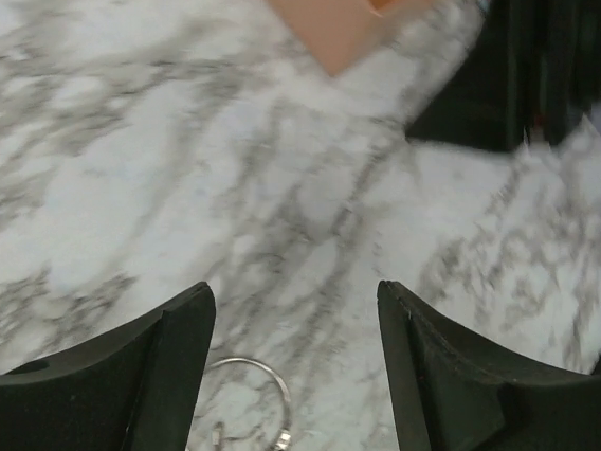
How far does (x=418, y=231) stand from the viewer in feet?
1.300

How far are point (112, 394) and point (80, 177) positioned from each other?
0.271 metres

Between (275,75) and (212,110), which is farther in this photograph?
(275,75)

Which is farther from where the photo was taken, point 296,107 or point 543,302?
point 543,302

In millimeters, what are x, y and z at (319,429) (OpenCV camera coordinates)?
(14, 159, 316)

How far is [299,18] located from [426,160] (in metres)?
0.183

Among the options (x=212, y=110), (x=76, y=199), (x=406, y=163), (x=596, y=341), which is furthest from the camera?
(x=596, y=341)

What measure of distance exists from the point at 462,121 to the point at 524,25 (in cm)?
6.1

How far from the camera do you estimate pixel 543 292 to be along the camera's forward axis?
43.3 cm

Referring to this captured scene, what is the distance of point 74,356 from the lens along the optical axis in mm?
82

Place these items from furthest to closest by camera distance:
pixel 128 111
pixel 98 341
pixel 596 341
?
1. pixel 596 341
2. pixel 128 111
3. pixel 98 341

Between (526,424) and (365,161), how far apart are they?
1.179 feet

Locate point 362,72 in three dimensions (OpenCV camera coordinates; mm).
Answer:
(63, -155, 422)

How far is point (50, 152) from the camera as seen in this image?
0.303 meters

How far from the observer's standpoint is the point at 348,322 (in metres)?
0.348

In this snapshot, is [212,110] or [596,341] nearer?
[212,110]

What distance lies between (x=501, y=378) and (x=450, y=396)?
14mm

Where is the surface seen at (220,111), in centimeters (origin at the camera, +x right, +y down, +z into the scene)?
(-6.8, -9.6, 35.7)

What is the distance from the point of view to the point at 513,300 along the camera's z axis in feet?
1.364

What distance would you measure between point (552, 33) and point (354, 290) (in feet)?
0.774

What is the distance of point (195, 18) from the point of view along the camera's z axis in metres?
0.372

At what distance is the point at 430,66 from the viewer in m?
0.458

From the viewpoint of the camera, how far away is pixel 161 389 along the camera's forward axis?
0.096 m
